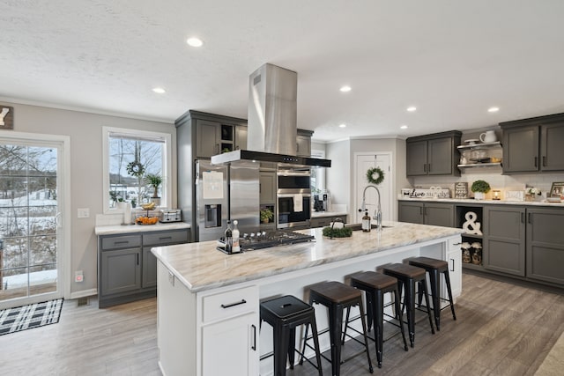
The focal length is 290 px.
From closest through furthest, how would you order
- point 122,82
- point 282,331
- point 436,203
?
point 282,331, point 122,82, point 436,203

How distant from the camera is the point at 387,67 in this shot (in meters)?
2.51

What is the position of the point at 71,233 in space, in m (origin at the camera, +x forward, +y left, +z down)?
(3.70, 2.70, 0.59)

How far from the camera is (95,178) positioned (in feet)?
12.6

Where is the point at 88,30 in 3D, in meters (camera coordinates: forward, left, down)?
(1.92, 1.29, -1.05)

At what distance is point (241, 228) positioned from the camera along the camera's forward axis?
13.6ft

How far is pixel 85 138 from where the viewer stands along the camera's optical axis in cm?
378

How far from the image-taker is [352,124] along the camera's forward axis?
4.76 metres

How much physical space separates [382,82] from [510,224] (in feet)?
10.5

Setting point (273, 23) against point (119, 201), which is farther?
point (119, 201)

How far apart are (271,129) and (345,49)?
842 millimetres

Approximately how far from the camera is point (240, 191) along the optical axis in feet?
13.6

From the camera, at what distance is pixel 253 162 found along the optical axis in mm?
2291

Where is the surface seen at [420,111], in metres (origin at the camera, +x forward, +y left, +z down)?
(3.93, -1.89, -1.05)

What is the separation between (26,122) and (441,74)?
459cm

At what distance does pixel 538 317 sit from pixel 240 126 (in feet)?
14.1

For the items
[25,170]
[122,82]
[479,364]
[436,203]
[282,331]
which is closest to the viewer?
[282,331]

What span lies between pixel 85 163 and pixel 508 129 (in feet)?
20.2

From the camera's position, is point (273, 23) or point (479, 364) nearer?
point (273, 23)

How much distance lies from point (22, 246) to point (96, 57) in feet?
8.79

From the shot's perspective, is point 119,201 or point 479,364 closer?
point 479,364

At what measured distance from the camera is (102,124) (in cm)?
389

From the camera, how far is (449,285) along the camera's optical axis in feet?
10.0
